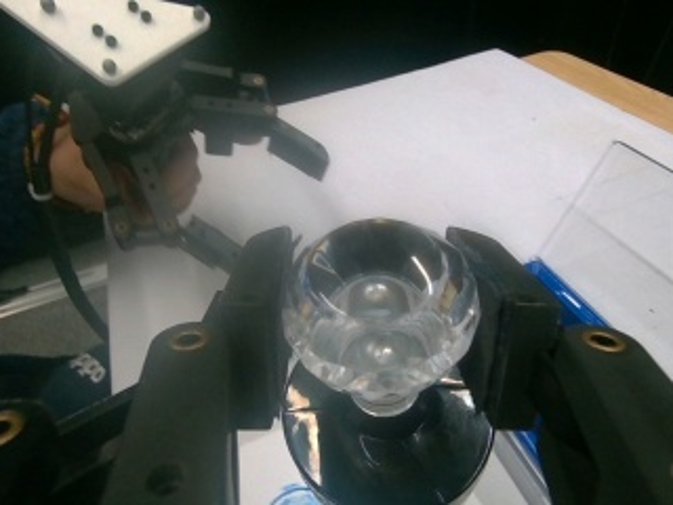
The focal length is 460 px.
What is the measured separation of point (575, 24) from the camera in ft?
4.237

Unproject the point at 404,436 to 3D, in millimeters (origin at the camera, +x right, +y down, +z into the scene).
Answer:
(13, 35, 88)

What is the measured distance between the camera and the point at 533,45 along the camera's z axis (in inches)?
55.44

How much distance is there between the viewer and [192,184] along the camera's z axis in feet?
0.940

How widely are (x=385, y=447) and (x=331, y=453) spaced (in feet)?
0.035

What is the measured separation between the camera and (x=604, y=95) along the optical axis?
51.1cm

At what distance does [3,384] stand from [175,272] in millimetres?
135

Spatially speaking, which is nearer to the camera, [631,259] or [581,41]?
[631,259]

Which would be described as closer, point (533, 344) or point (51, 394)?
point (533, 344)

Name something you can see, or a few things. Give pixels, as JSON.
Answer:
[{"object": "clear stamp", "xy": [381, 301]}]

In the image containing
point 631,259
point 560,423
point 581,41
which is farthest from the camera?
point 581,41

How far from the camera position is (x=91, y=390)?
12.46 inches

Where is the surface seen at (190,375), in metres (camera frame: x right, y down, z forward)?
(-0.020, 0.017, 0.062)

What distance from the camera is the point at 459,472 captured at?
0.085 m

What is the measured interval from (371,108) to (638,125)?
0.842 feet

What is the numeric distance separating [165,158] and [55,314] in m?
1.169

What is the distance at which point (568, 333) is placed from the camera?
0.070m

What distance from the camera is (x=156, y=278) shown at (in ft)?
1.086
